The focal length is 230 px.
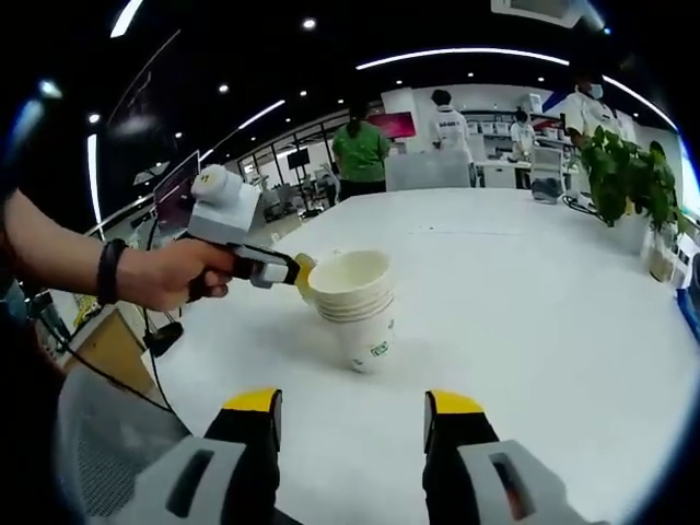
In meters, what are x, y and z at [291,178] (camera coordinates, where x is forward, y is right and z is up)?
(4.491, -1.309, 2.164)

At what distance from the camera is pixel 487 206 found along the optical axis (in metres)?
0.632

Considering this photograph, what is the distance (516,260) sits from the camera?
0.337 metres

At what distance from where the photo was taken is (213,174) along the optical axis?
17.8cm

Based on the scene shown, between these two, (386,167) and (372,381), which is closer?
(372,381)

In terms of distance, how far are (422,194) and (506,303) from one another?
77.0 centimetres

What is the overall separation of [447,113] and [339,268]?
2.264 metres

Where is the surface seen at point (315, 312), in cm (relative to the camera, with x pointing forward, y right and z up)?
(35.4, -5.7, -5.2)

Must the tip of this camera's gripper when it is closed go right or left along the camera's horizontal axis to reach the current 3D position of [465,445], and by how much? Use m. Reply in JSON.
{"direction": "right", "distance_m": 0.027}

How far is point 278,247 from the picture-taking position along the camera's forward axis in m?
0.693

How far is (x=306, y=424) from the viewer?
188 mm

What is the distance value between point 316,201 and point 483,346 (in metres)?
4.575

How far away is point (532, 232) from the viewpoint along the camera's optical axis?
0.416m

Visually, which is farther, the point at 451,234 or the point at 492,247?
the point at 451,234

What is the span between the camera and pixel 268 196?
4.407 meters

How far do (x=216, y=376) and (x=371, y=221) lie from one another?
599 mm

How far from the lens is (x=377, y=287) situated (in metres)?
0.183

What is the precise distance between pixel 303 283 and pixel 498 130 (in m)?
4.519

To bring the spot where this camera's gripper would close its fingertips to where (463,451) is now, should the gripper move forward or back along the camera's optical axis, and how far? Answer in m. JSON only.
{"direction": "back", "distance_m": 0.076}

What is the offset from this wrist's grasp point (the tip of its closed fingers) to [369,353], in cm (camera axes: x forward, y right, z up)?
(9.3, 0.6, -2.0)

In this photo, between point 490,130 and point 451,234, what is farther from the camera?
point 490,130

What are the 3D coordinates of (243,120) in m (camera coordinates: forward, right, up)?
(3.281, -2.106, 3.066)

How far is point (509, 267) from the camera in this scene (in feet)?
1.080

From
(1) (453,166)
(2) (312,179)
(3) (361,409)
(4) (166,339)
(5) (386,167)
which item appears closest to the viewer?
(3) (361,409)

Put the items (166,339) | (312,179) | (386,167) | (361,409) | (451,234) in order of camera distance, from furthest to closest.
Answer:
(312,179), (386,167), (451,234), (166,339), (361,409)

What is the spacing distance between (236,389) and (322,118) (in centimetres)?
505.6

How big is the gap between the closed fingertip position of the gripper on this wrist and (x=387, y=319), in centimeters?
8.3
